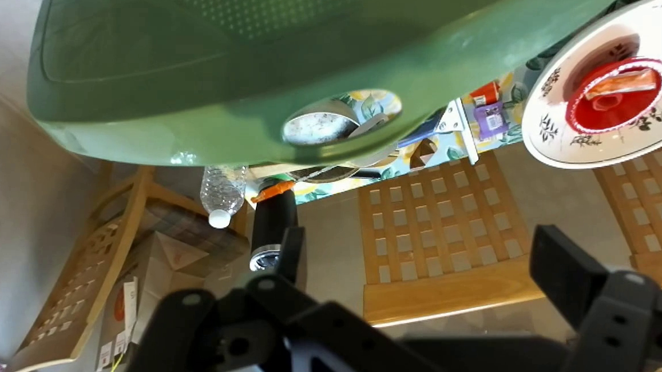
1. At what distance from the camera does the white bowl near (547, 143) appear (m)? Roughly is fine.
0.73 m
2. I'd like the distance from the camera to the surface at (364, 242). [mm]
1025 mm
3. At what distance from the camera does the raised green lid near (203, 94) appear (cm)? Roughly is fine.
15 cm
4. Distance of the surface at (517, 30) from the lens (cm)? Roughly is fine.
13 cm
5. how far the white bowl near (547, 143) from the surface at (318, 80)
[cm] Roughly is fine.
71 cm
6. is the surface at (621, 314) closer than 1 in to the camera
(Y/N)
N
